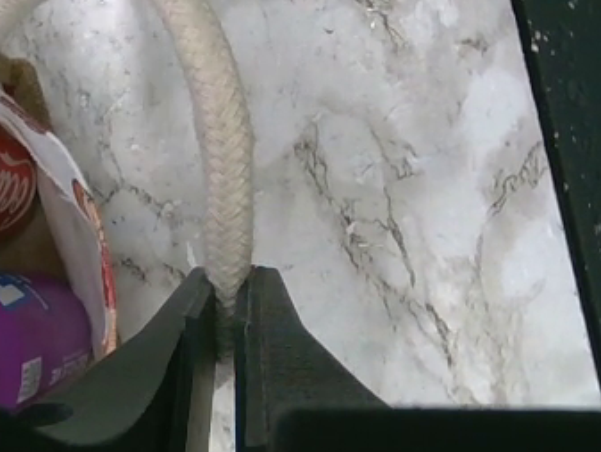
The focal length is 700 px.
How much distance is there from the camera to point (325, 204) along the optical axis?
33.3 cm

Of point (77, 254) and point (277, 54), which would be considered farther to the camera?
point (277, 54)

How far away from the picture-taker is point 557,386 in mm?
333

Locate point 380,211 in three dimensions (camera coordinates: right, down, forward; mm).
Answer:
(38, -7, 334)

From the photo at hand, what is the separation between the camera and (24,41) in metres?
0.331

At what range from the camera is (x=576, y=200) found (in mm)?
338

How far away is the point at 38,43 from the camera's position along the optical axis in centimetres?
33.1

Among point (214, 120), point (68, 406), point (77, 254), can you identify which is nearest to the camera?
point (68, 406)

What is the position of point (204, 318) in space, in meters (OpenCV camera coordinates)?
(-0.016, 0.015, 0.114)

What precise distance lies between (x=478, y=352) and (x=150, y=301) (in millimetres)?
155

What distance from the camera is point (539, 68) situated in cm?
34.1

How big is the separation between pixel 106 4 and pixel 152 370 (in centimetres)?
28.4

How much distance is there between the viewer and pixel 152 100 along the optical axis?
0.331 m

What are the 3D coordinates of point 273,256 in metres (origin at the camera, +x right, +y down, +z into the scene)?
(-0.013, 0.014, 0.330)

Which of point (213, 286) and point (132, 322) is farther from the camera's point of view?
point (132, 322)

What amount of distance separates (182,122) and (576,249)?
19.7cm

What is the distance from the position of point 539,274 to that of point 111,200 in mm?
205

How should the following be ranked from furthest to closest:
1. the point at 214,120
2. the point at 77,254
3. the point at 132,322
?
1. the point at 132,322
2. the point at 77,254
3. the point at 214,120

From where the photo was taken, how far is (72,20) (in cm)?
33.2

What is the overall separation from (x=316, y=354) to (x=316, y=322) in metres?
0.234

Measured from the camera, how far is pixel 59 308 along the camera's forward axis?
266 millimetres

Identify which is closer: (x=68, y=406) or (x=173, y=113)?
(x=68, y=406)

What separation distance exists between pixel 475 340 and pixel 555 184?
0.274 ft
